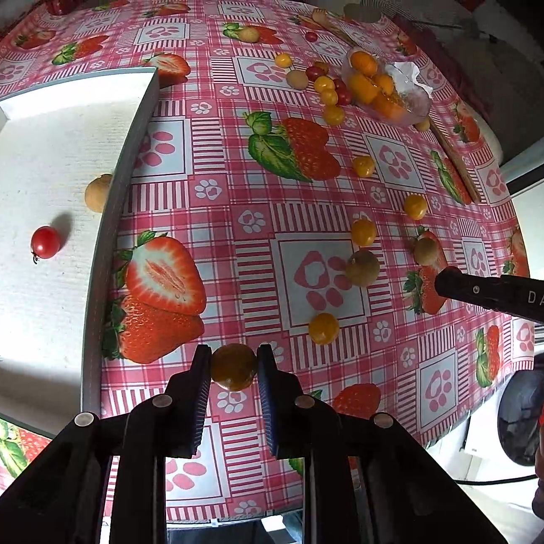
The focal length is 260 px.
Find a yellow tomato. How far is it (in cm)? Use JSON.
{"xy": [323, 327], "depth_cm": 16.1}
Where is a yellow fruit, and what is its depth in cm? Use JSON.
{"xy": [363, 231], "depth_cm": 18.0}
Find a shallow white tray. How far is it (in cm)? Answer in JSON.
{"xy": [23, 355], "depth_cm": 13.8}
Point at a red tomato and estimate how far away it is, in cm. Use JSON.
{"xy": [44, 239], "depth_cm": 13.7}
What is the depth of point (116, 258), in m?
0.17
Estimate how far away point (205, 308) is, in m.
0.17
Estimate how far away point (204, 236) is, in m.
0.18
